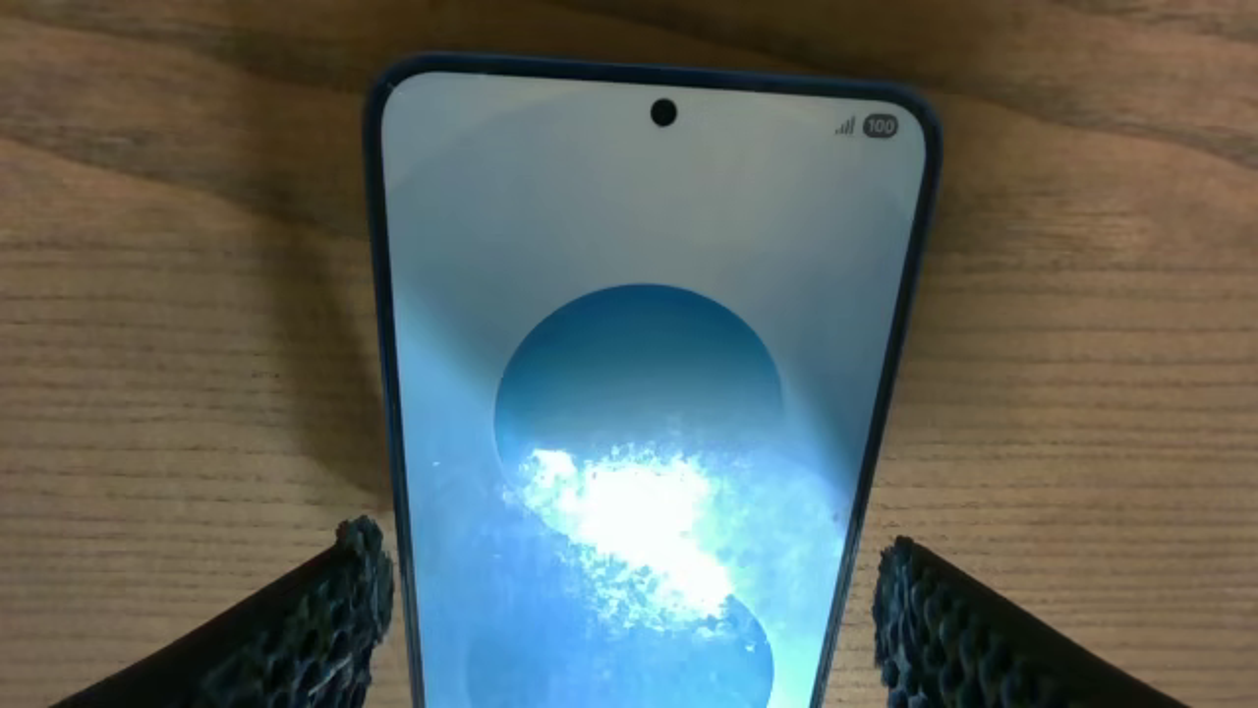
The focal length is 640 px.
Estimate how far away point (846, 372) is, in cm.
10.0
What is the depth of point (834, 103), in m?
0.087
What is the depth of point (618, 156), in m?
0.087
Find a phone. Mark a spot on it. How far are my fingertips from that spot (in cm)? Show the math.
Where the fingertips would meet: pixel (627, 580), depth: about 9.5 cm
Phone: pixel (649, 223), depth: about 9.0 cm
Ahead = object depth - fingertip depth = 9.0 - 9.5 = -0.5 cm
Right of the fingertips: about 0.3 cm
Down from the fingertips: about -5.2 cm
Total distance = sqrt(ahead^2 + right^2 + down^2) = sqrt((-0.5)^2 + 0.3^2 + (-5.2)^2) = 5.2 cm
